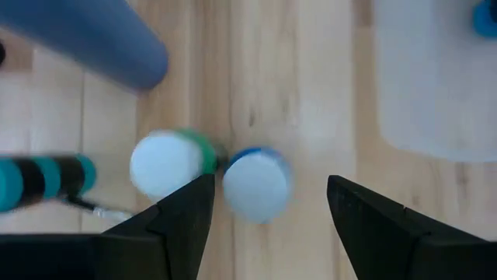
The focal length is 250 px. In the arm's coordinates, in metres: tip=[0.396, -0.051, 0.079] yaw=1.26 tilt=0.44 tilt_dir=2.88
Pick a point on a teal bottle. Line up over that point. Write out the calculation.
Teal bottle: pixel (43, 179)
Spot straight below the gripper: (273, 183)
Gap right in the image ≈ -0.133 m
Gap up in the image ≈ -0.001 m
Image right, in the arm's axes = (cos(yaw), sin(yaw)) = (cos(1.26), sin(1.26)) = (0.306, 0.952)
Image up, in the arm's axes = (-sin(yaw), cos(yaw)) = (-0.952, 0.306)
Move = gap right × image right + gap up × image up = -0.133 × (0.306, 0.952) + (-0.001) × (-0.952, 0.306) = (-0.040, -0.127) m
Goal = tip + move = (0.396, -0.051) + (-0.040, -0.127) = (0.356, -0.178) m
Distance to move = √((-0.040)² + (-0.127)²) = 0.133 m
Lined up to begin with (within 0.02 m)? 0.133 ≥ 0.02, so no
